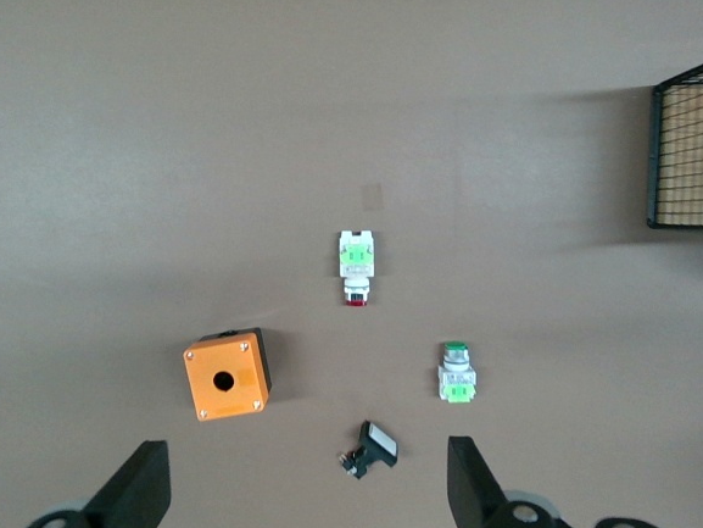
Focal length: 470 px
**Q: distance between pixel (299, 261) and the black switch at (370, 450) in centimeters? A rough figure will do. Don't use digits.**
twenty-three centimetres

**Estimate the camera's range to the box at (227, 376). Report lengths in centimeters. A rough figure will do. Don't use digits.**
fifty centimetres

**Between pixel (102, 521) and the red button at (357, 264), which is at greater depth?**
the red button at (357, 264)

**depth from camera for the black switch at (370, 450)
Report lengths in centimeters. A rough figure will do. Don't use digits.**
fifty-three centimetres

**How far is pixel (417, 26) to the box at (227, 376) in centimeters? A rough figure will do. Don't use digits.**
forty-three centimetres

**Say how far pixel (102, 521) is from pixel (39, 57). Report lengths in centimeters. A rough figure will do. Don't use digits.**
fifty-seven centimetres

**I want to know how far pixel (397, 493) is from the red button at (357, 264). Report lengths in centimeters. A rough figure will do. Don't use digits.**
twenty-nine centimetres

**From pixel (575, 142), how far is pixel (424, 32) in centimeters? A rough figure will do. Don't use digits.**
twenty-one centimetres

